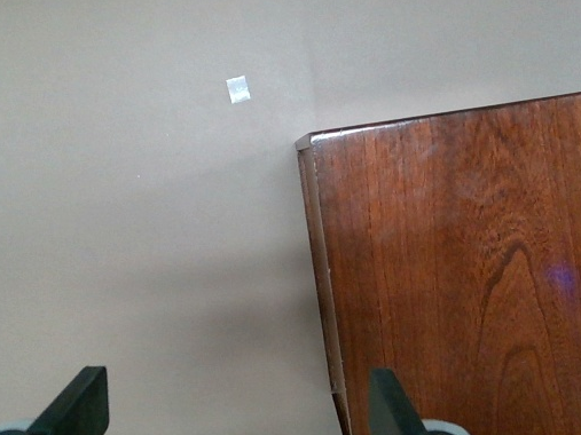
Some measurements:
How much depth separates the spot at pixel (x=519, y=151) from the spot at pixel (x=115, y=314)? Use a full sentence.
The range offset of the spot at pixel (x=115, y=314) beyond the spot at pixel (x=519, y=151) is 21.1 centimeters.

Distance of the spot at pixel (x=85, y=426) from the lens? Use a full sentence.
The z-distance from the camera to the spot at pixel (x=85, y=426) is 13.2 centimeters.

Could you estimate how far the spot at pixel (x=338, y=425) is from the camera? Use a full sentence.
The distance from the camera to the spot at pixel (x=338, y=425) comes out to 61.0 centimeters.

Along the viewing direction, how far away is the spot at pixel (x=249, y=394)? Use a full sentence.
The spot at pixel (x=249, y=394) appears at a camera distance of 59.7 centimeters.

